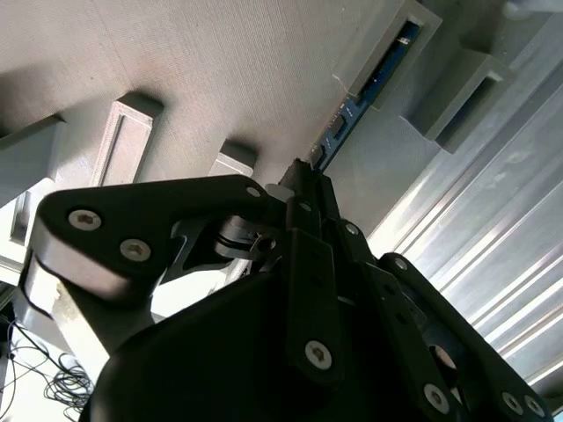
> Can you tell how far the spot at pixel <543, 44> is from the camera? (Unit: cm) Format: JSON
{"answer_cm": 14.2}
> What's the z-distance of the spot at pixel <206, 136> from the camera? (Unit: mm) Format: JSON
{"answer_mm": 160}
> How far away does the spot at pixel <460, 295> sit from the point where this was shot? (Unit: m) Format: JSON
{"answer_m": 0.216}
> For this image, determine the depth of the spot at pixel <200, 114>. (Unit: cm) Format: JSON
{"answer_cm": 15.5}
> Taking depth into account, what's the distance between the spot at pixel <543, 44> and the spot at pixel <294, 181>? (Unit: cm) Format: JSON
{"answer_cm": 11.7}
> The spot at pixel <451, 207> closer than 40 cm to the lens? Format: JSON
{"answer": true}
